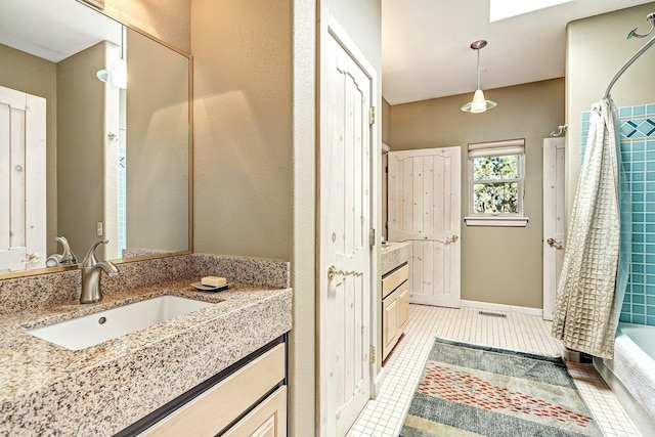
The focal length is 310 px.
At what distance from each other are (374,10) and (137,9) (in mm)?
1396

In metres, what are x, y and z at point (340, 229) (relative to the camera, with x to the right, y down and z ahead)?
(0.07, 0.06, 1.59)

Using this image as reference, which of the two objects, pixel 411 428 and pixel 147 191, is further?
pixel 411 428

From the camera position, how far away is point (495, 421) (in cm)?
179

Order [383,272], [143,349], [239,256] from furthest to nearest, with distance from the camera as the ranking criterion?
[383,272], [239,256], [143,349]

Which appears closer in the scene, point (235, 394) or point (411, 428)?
point (235, 394)

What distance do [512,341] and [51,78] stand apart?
3.66m

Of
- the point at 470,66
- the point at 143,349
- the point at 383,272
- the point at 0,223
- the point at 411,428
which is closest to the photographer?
the point at 143,349

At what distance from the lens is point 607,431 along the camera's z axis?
67.5 inches

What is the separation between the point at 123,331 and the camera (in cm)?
108

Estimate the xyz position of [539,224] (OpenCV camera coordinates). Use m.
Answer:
(2.51, 0.07, 3.65)

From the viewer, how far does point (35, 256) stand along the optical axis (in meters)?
1.01

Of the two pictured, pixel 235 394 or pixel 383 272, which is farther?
pixel 383 272

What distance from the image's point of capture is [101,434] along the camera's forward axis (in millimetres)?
607

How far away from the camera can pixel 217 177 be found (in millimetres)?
1397

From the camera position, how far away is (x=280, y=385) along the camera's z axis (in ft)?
3.82

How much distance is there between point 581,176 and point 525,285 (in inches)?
72.1

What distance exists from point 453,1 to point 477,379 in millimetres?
2799

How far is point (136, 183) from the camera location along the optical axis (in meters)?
1.35

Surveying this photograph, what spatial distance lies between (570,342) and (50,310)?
3009mm

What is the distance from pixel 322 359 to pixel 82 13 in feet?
5.42

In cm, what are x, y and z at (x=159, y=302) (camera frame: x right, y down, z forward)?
(-65, 33, 120)

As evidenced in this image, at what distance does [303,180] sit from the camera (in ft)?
4.17
